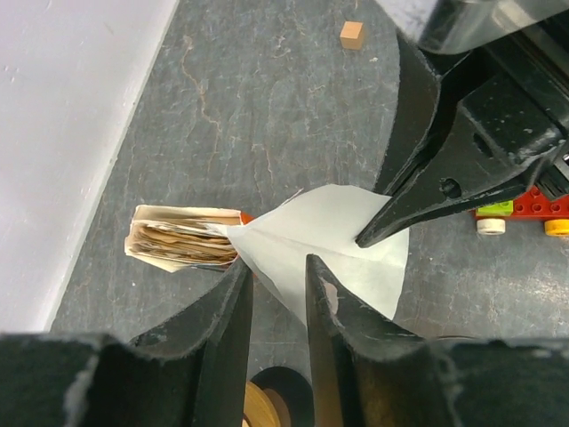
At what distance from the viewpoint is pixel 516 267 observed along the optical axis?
1.331 feet

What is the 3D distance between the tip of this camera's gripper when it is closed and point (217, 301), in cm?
5.4

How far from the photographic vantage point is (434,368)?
0.032 metres

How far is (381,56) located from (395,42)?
2.6 cm

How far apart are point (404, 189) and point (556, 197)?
2.34 inches

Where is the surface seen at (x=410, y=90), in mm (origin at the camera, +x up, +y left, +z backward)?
(39, -39, -120)

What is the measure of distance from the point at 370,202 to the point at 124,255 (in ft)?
1.640

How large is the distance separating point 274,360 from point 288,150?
273mm

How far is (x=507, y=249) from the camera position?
1.356ft

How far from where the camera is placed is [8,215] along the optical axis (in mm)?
530

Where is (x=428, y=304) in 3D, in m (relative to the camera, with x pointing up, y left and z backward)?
(-0.101, -0.159, -0.426)

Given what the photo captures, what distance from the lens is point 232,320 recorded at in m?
0.086

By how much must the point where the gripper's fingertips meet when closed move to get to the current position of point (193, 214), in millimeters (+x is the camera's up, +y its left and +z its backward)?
(18, 94, -260)

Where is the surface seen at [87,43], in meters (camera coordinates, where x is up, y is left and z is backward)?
(0.256, 0.296, -0.573)

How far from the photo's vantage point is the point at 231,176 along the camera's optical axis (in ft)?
1.804

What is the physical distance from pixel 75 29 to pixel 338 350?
0.646 metres

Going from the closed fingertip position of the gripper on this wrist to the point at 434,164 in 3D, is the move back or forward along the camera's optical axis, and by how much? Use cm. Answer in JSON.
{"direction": "back", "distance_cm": 1.9}

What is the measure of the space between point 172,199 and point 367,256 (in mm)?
428

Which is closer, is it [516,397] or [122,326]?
[516,397]

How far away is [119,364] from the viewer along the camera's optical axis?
1.42 inches

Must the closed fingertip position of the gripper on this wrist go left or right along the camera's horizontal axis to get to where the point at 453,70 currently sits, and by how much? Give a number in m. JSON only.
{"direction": "right", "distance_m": 0.046}

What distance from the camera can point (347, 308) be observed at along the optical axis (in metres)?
0.092

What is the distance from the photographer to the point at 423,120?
4.87 inches

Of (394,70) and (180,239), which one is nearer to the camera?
(180,239)

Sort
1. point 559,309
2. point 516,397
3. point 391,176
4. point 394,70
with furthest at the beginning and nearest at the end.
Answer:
point 394,70
point 559,309
point 391,176
point 516,397

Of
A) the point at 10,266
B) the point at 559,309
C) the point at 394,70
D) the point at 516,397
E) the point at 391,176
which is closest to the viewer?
the point at 516,397

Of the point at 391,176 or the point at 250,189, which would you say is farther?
the point at 250,189
